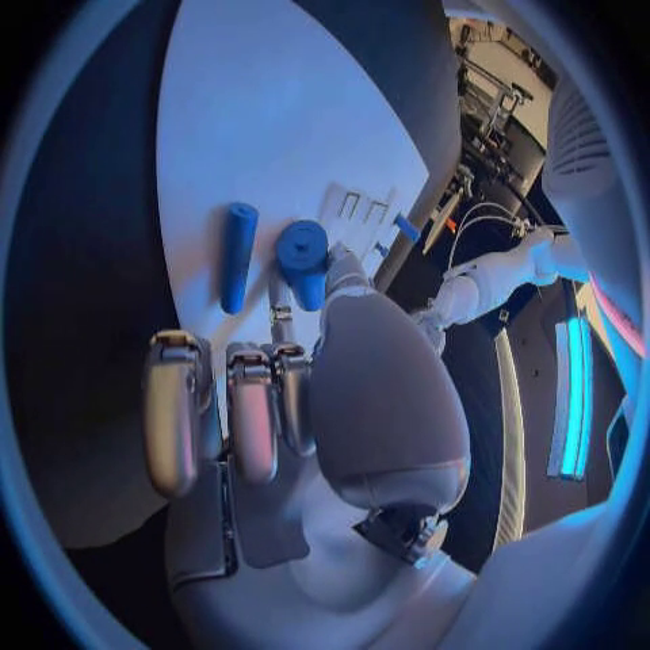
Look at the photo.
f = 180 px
Q: Please report the distance between the lens and the spot at pixel x=202, y=304. (Unit: cm)
A: approx. 9.6 cm
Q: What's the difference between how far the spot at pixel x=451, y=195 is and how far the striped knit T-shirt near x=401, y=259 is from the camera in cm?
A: no striped knit T-shirt in this image
Q: Find a blue cylinder and give the pixel.
A: x=237, y=253
